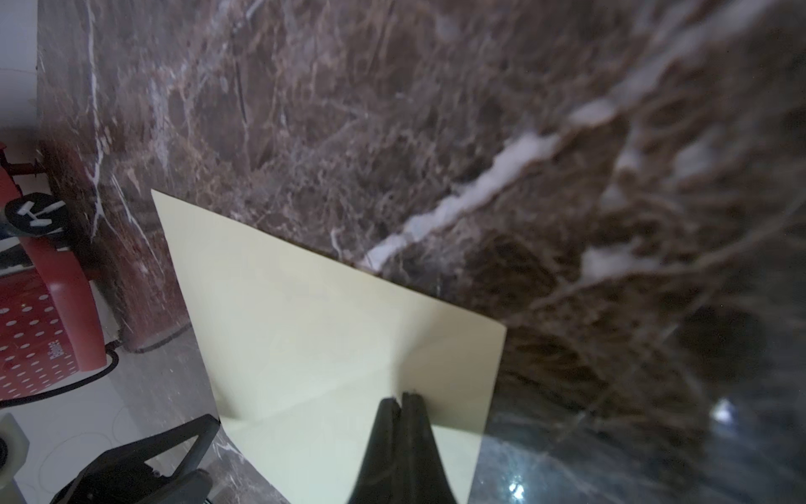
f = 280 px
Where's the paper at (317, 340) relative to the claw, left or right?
left
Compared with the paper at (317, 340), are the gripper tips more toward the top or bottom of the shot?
bottom
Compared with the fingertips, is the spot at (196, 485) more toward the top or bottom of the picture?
bottom
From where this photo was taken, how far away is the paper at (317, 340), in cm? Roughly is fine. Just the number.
11
